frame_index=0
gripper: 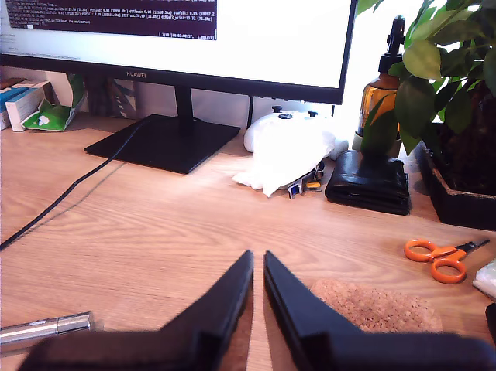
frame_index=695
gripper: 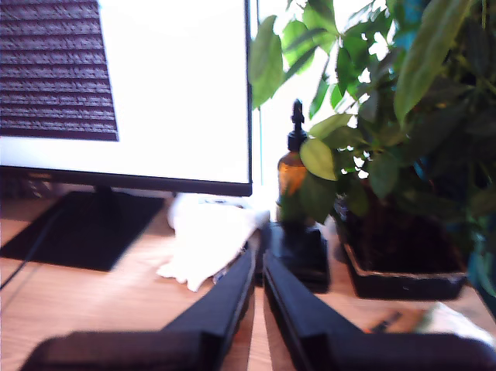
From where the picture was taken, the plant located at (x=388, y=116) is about 33.2 centimetres away.
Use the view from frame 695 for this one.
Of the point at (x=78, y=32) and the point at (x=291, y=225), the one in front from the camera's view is the point at (x=78, y=32).
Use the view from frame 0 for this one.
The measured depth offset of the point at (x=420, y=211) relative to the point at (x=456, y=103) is 6.8 centimetres.
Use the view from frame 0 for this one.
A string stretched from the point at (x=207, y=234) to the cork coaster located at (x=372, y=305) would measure 18.6 centimetres.
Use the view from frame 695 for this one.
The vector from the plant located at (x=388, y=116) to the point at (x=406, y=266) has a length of 18.0 centimetres.
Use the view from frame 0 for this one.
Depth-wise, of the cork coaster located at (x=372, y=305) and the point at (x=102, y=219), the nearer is the cork coaster located at (x=372, y=305).
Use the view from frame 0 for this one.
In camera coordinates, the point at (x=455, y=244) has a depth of 38.2 centimetres.
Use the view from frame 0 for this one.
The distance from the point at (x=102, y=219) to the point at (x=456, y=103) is 41.6 centimetres.
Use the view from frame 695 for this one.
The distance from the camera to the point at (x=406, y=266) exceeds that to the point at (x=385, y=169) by 7.3 centimetres.
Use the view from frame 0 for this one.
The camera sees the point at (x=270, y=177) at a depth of 46.7 centimetres.
